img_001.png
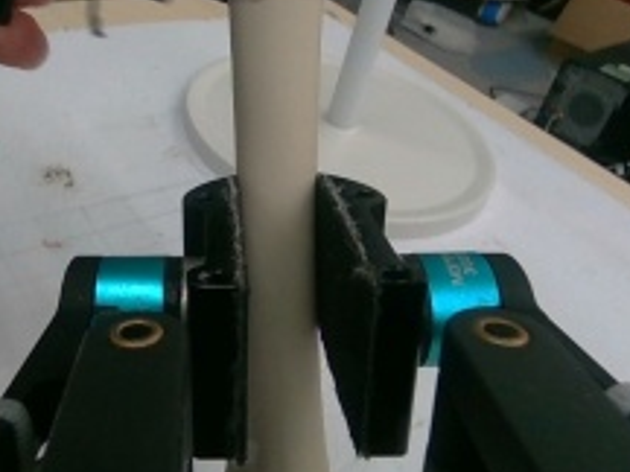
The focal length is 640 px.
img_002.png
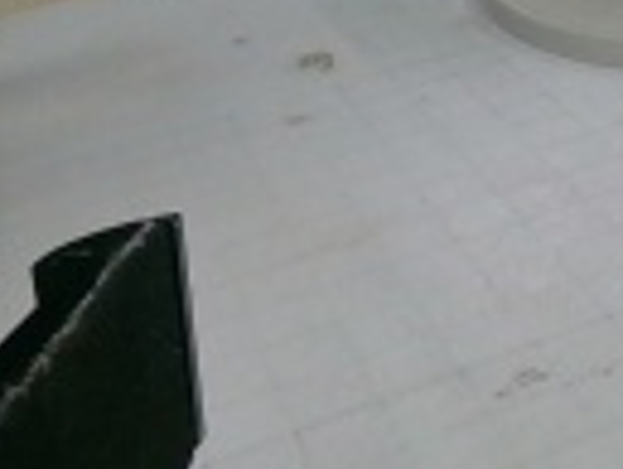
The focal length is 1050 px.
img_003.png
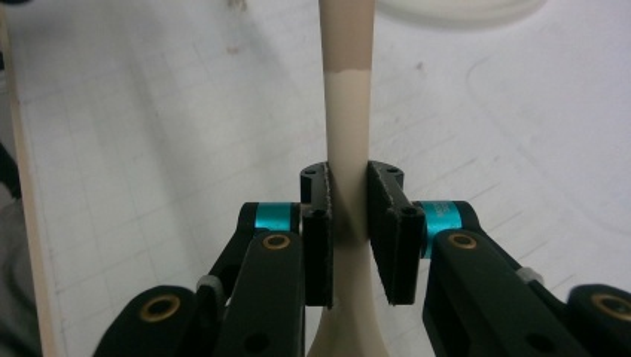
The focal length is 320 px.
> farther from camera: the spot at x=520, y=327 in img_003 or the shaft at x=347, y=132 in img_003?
The shaft at x=347, y=132 in img_003
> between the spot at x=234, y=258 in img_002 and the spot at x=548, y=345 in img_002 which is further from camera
The spot at x=234, y=258 in img_002
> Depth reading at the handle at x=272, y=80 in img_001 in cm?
8.7cm
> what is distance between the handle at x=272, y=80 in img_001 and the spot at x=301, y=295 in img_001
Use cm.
3.2cm
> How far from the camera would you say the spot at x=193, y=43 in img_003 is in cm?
24.0cm
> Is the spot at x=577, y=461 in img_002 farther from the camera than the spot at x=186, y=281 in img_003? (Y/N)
Y
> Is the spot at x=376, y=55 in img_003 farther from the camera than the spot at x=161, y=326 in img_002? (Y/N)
Y
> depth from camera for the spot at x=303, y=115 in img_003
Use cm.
21.0cm
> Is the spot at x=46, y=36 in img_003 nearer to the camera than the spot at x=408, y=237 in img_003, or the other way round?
The spot at x=408, y=237 in img_003
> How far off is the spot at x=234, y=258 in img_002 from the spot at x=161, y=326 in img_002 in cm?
26.0cm
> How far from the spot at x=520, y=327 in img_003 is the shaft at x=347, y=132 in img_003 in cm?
5.8cm
